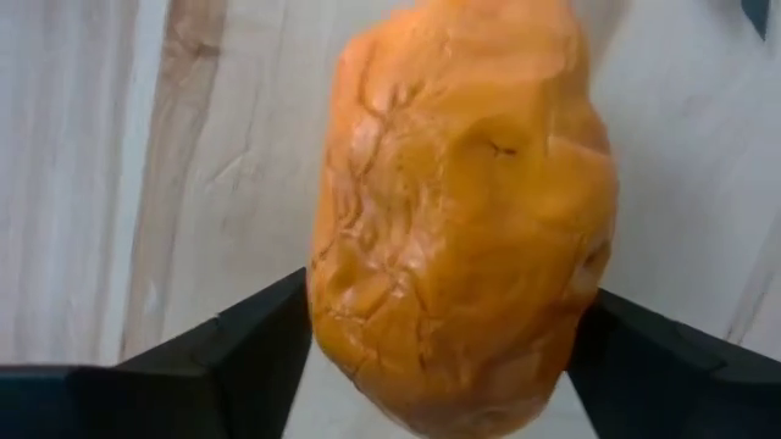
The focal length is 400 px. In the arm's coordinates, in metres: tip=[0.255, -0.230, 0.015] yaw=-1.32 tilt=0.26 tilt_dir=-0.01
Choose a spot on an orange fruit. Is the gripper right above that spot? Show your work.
Orange fruit: pixel (461, 220)
Where the gripper would land: (430, 291)
Gap right in the picture ~ -0.002 m
Gap up in the picture ~ 0.024 m
Picture right, in the arm's axes = (cos(yaw), sin(yaw)) = (cos(-1.32), sin(-1.32)) = (0.248, -0.969)
Picture up, in the arm's axes = (-sin(yaw), cos(yaw)) = (0.969, 0.248)
Move = gap right * picture right + gap up * picture up = -0.002 * (0.248, -0.969) + 0.024 * (0.969, 0.248) = (0.023, 0.008) m
New position = tip + move = (0.255, -0.230) + (0.023, 0.008) = (0.278, -0.222) m
Length of the move = sqrt(0.023**2 + 0.008**2) = 0.024 m
Lined up (within 0.02 m)? 0.024 >= 0.02, so no
